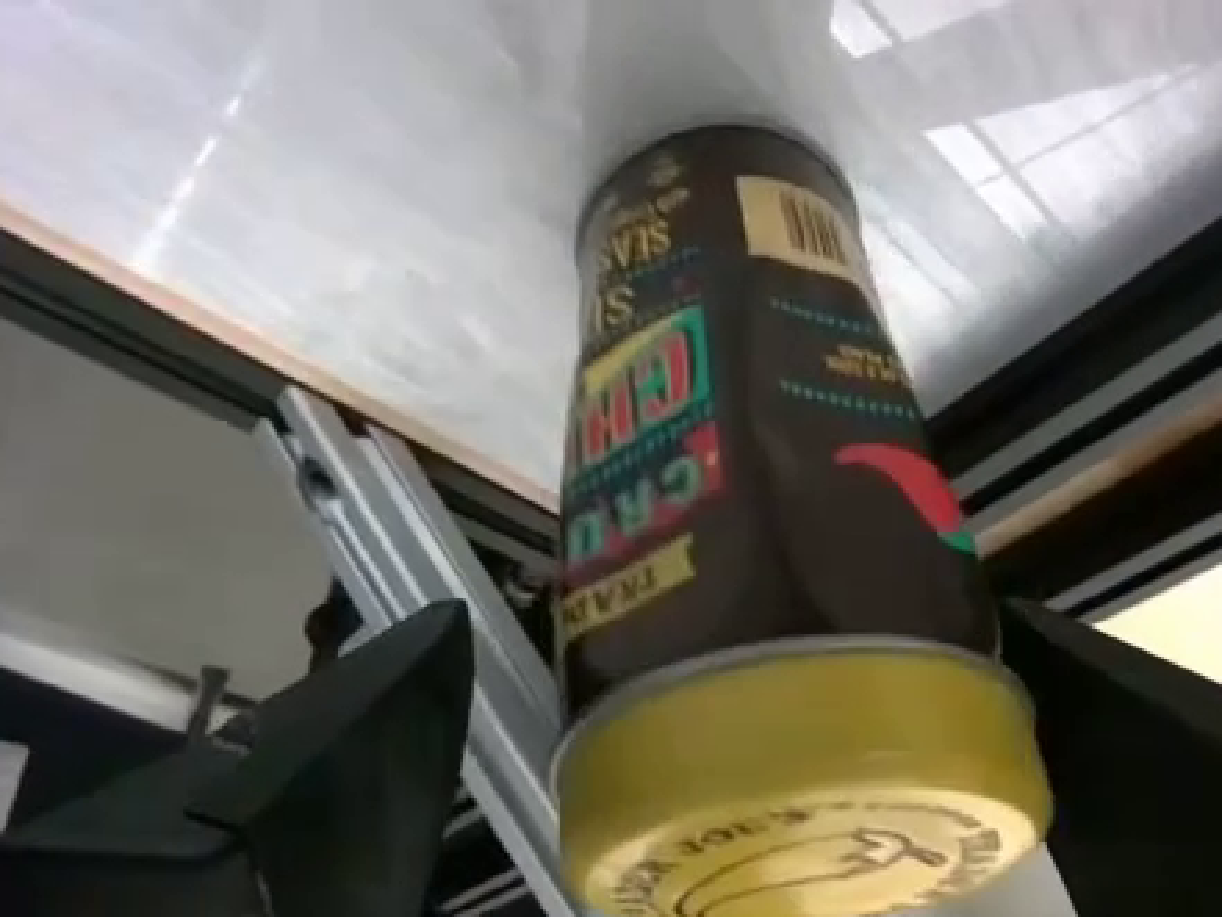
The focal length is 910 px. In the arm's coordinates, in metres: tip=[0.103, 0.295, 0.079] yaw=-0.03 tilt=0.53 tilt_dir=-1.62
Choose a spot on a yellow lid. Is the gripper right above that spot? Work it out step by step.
Yellow lid: at (804, 763)
Spot straight below the gripper: (752, 651)
Error right in the image ≈ 0.001 m
Error up in the image ≈ 0.025 m (measured in the arm's xy plane; from this camera angle, the point appears below the landing spot)
Image right, in the arm's axes = (cos(yaw), sin(yaw)) = (cos(-0.03), sin(-0.03)) = (1.000, -0.030)
Image up, in the arm's axes = (-sin(yaw), cos(yaw)) = (0.030, 1.000)
Move = error right × image right + error up × image up = 0.001 × (1.000, -0.030) + 0.025 × (0.030, 1.000) = (0.002, 0.025) m
Target = tip + move = (0.103, 0.295) + (0.002, 0.025) = (0.105, 0.320) m
Distance to move = √(0.002² + 0.025²) = 0.025 m
Lined up (within 0.02 m)? 0.025 ≥ 0.02, so no
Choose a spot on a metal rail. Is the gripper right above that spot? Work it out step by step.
Metal rail: at (381, 527)
Spot straight below the gripper: (752, 651)
Error right in the image ≈ -0.070 m
Error up in the image ≈ -0.054 m (measured in the arm's xy plane; from this camera angle, the point appears above the landing spot)
Image right, in the arm's axes = (cos(yaw), sin(yaw)) = (cos(-0.03), sin(-0.03)) = (1.000, -0.030)
Image up, in the arm's axes = (-sin(yaw), cos(yaw)) = (0.030, 1.000)
Move = error right × image right + error up × image up = -0.070 × (1.000, -0.030) + (-0.054) × (0.030, 1.000) = (-0.072, -0.052) m
Target = tip + move = (0.103, 0.295) + (-0.072, -0.052) = (0.031, 0.243) m
Distance to move = √((-0.072)² + (-0.052)²) = 0.089 m
Lined up (within 0.02 m)? 0.089 ≥ 0.02, so no
